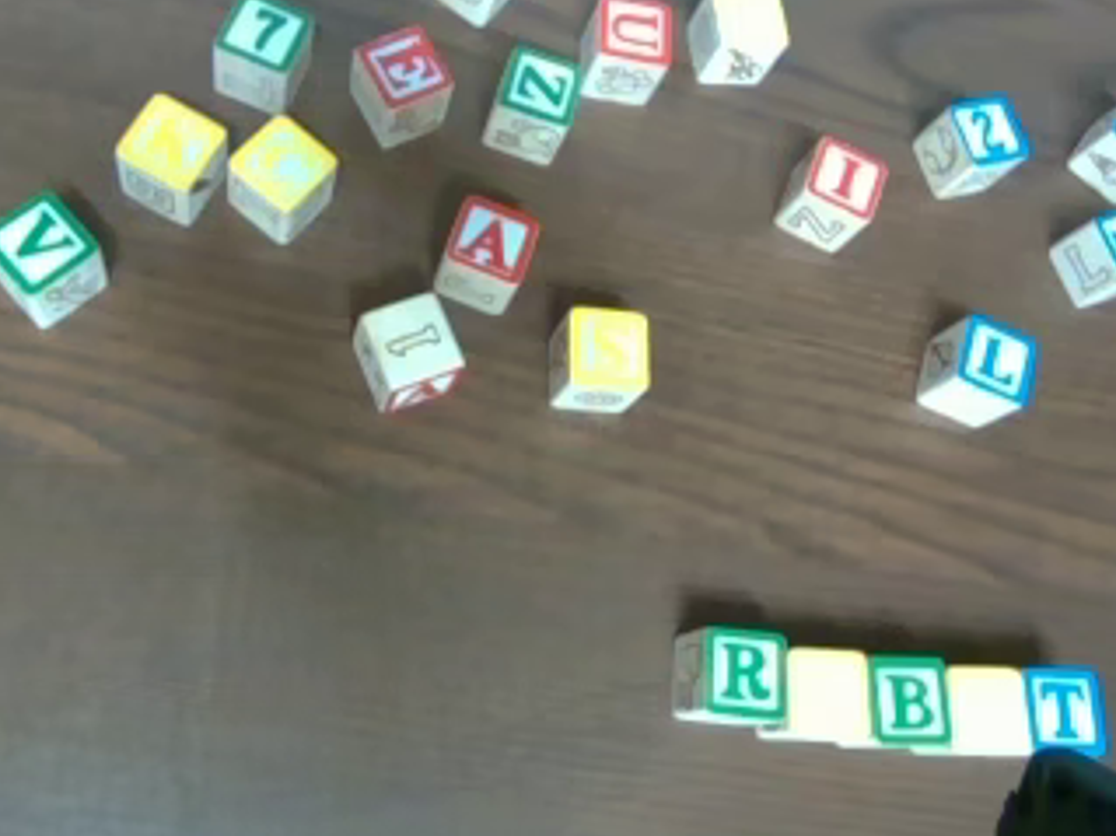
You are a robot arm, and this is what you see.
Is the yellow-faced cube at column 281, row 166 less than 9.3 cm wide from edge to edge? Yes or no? Yes.
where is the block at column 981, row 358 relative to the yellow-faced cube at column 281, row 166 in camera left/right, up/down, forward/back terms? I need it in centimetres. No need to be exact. 27 cm to the right / 7 cm down / 3 cm forward.
